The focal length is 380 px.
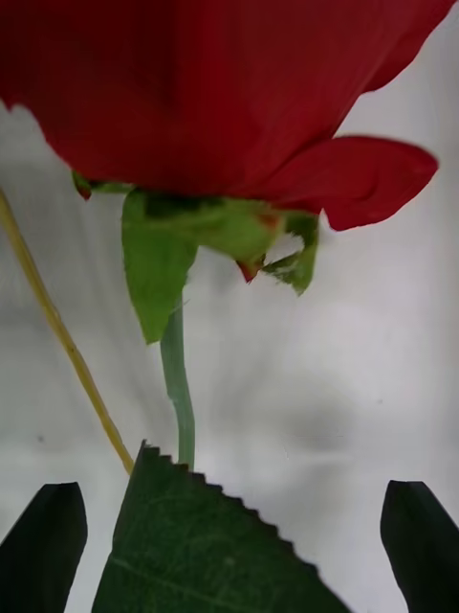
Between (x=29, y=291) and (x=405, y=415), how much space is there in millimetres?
121

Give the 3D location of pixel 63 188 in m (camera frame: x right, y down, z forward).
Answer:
(-0.044, -0.033, 0.102)

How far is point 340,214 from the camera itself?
0.10 meters

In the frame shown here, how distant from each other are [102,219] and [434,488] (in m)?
0.14

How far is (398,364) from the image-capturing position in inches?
4.46

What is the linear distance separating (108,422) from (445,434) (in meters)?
0.11

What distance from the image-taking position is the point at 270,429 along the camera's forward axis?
11.9 centimetres

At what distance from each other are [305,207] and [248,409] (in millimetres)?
63

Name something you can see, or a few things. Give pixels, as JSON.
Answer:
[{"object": "dark green saw-edged leaf", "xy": [200, 556]}, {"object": "red rose", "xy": [220, 85]}]

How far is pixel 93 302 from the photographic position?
110 millimetres

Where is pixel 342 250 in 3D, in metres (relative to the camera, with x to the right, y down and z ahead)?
(0.033, -0.016, 0.105)

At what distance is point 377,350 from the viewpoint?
11.2cm

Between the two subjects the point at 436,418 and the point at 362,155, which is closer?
the point at 362,155

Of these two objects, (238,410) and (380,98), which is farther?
(238,410)

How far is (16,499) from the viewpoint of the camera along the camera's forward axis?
12.8 centimetres

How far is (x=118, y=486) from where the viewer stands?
0.413 ft

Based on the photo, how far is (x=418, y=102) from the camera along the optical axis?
3.74 inches
